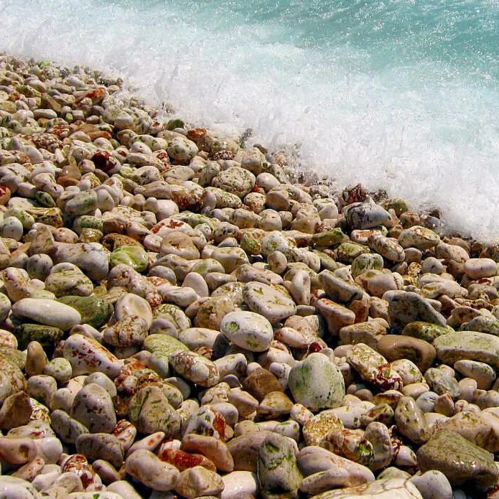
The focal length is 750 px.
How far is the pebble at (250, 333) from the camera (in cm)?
314.5
